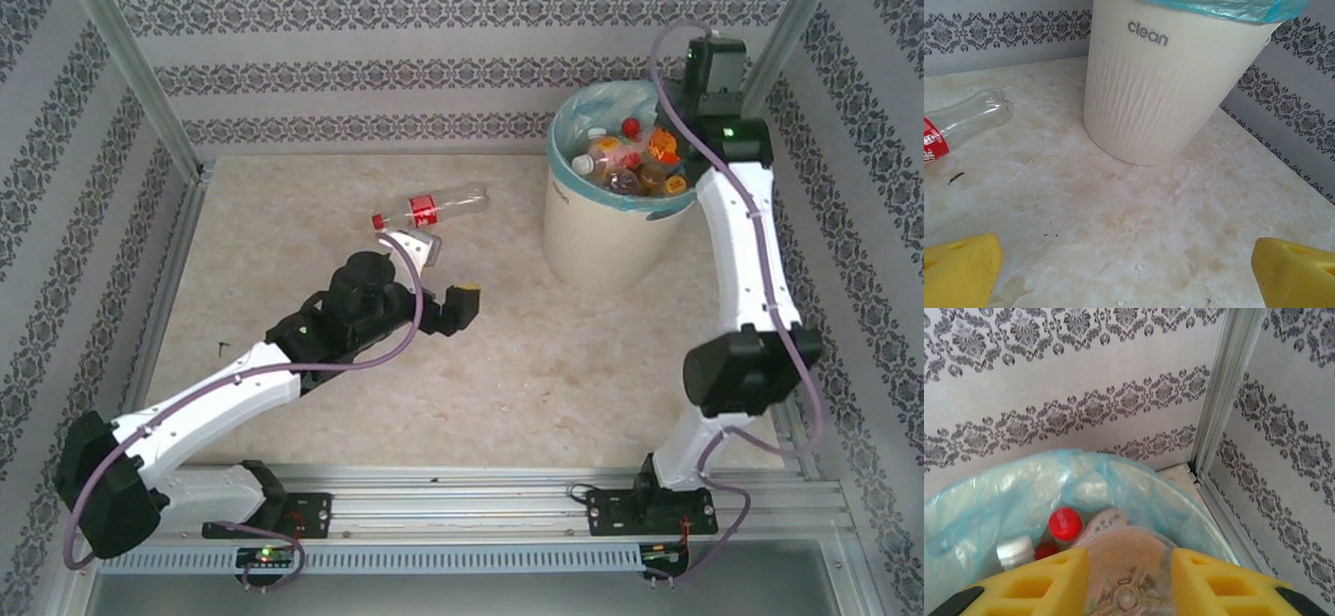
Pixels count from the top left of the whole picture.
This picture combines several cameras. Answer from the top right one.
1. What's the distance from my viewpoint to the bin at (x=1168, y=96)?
~337 millimetres
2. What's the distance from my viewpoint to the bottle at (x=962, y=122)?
~367 millimetres
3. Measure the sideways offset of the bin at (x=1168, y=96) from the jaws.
right: 55 millimetres
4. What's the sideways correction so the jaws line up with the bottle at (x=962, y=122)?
left: 241 millimetres
